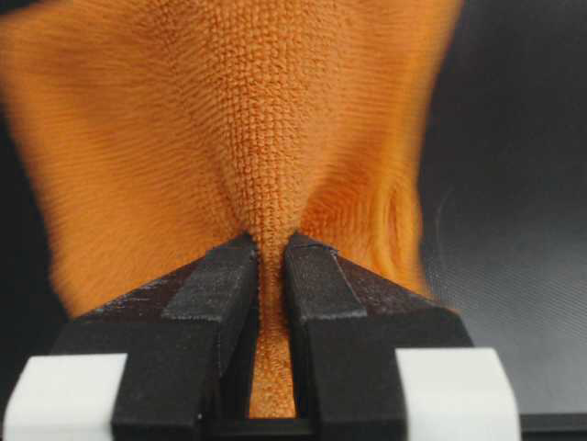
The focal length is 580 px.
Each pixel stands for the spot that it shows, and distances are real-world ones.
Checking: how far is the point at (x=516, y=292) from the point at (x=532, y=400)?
4.0 centimeters.
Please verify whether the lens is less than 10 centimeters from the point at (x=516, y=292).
No.
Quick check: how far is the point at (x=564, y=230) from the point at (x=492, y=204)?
2.5 centimeters.
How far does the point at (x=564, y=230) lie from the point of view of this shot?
19.1 centimeters.
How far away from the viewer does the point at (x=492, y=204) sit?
19.1 centimeters.
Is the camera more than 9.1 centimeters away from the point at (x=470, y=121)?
Yes.
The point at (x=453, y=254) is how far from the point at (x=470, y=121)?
4.4 centimeters.
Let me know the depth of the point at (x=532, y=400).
20.3 centimeters.
